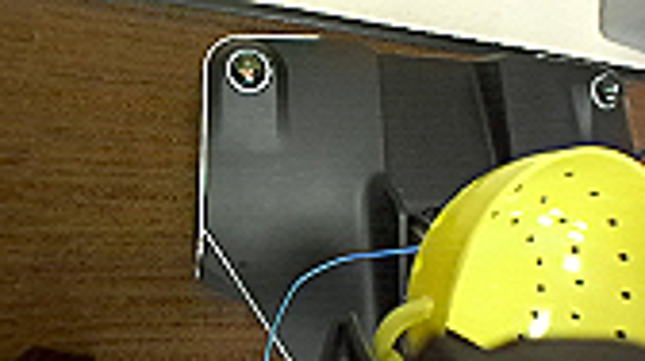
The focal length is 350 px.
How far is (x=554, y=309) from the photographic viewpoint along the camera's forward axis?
0.15 metres

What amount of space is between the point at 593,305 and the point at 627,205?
0.04m

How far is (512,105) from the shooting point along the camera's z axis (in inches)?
20.29

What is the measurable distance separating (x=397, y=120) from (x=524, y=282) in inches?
15.12

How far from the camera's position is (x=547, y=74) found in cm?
53.7

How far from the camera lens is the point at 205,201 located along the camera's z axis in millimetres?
412

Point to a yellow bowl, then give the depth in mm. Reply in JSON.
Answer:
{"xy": [547, 251], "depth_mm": 153}

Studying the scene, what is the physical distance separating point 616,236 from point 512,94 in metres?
0.43

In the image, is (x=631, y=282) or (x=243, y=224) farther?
(x=243, y=224)

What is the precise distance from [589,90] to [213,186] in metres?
0.58

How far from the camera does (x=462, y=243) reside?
12.3cm

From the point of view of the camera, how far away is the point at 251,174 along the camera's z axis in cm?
42.7

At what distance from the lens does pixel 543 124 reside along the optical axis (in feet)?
1.71

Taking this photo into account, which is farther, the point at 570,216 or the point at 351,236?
the point at 351,236

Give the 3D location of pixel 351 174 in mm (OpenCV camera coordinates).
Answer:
(37, -8, 447)

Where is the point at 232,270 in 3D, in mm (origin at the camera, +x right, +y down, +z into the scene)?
(-104, 104, 403)

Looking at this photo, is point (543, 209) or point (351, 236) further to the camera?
point (351, 236)

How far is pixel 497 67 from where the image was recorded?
52.6 centimetres
